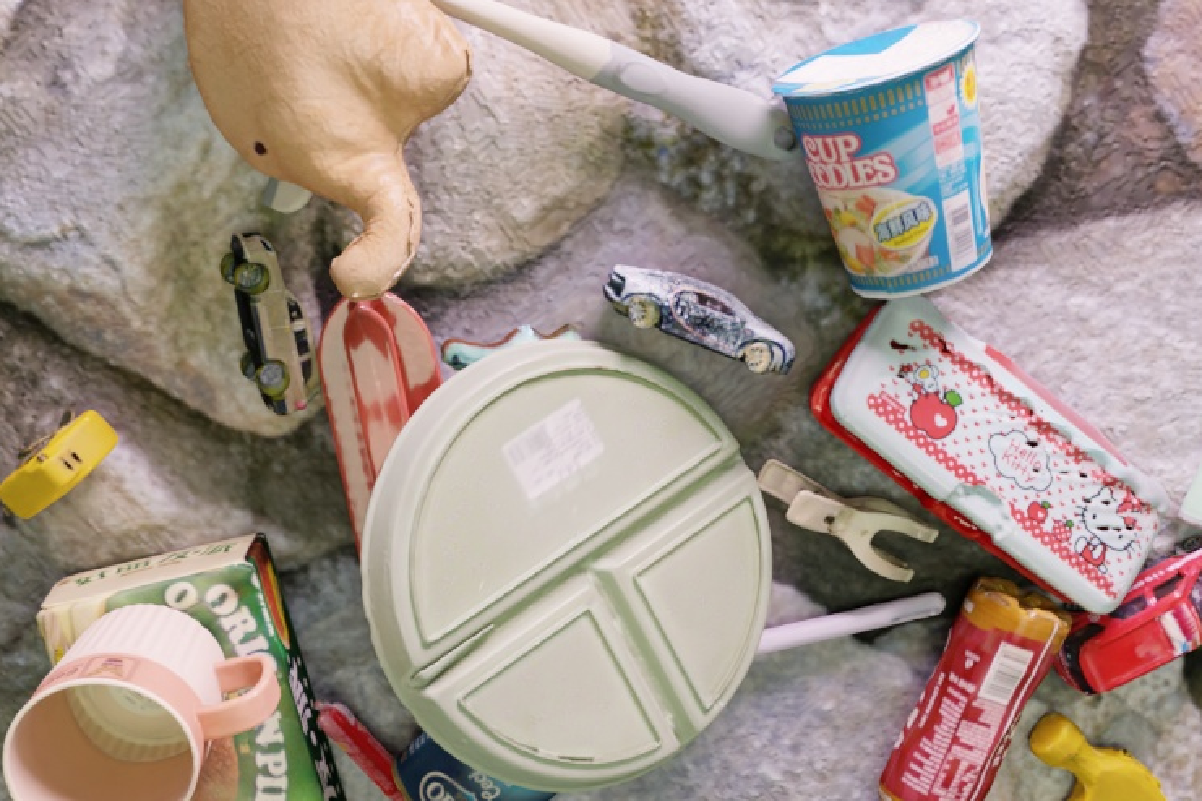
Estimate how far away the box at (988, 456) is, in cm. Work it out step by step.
Endpoints: (848, 338), (1140, 571)
Physical size ≈ 19.5 cm
Size in the image = sqrt((1140 - 848)^2 + (571 - 338)^2) = 374 px
Focal length ≈ 1490 px
Distance = focal length * physical size / size in the image = 1490 * 19.5 / 374 = 77.7 cm
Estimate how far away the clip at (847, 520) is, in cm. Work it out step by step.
Endpoints: (756, 477), (913, 571)
Physical size ≈ 9.8 cm
Size in the image = sqrt((913 - 756)^2 + (571 - 477)^2) = 183 px
Distance = focal length * physical size / size in the image = 1490 * 9.8 / 183 = 79.8 cm
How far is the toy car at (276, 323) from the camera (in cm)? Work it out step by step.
Endpoints: (251, 232), (289, 414)
Physical size ≈ 9.3 cm
Size in the image = sqrt((289 - 251)^2 + (414 - 232)^2) = 186 px
Distance = focal length * physical size / size in the image = 1490 * 9.3 / 186 = 74.5 cm
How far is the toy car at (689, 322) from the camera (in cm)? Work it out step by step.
Endpoints: (606, 280), (795, 354)
Physical size ≈ 10.3 cm
Size in the image = sqrt((795 - 606)^2 + (354 - 280)^2) = 203 px
Distance = focal length * physical size / size in the image = 1490 * 10.3 / 203 = 75.6 cm
